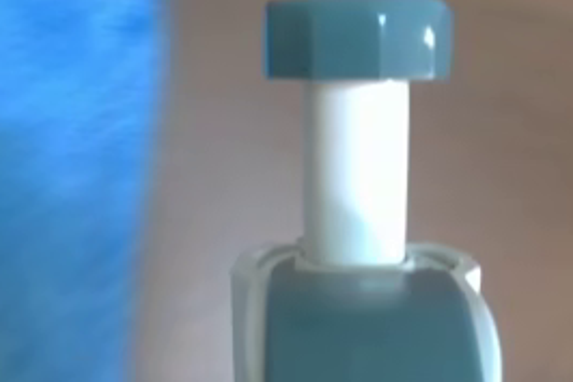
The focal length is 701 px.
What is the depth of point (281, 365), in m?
0.07
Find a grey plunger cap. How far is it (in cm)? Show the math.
Position in the image: (358, 40)
Edges: (265, 37), (451, 37)
Size in pixels = 451 - 265 = 186 px
Actual size ≈ 1.9 cm
Distance = focal length * actual size / size in pixels = 701 * 1.9 / 186 = 7.2 cm
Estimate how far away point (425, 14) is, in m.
0.07
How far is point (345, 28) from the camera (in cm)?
6.9
